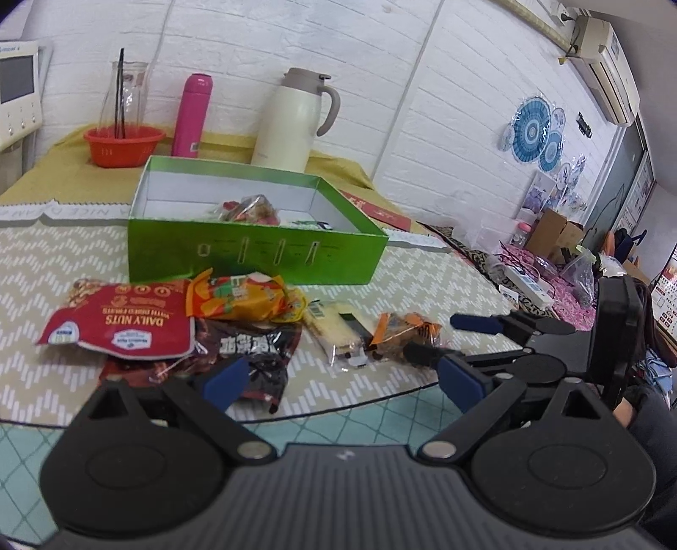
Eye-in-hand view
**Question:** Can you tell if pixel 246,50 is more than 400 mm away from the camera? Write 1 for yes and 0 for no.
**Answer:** 1

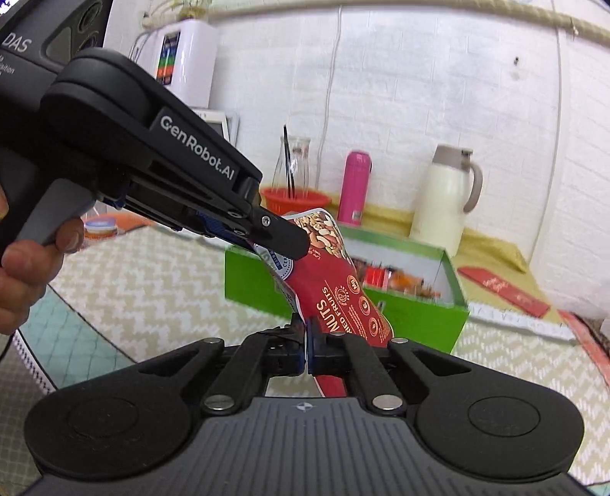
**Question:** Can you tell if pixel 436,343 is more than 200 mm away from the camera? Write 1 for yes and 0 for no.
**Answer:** 1

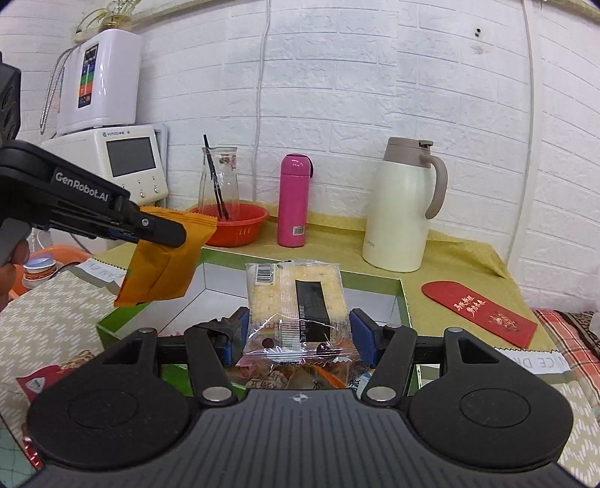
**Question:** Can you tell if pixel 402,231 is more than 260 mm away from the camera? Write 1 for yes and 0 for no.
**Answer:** 1

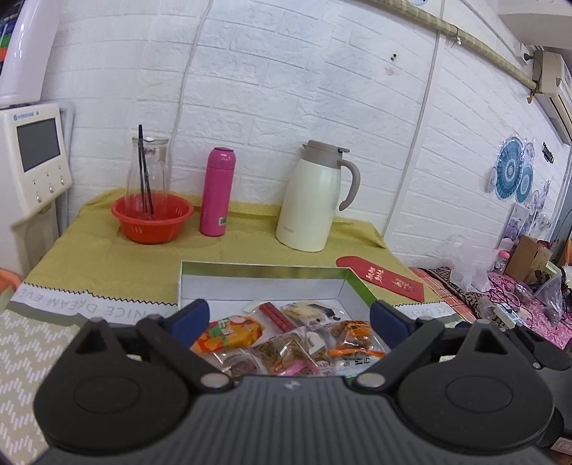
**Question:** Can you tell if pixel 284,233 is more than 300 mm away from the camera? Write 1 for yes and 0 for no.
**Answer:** 1

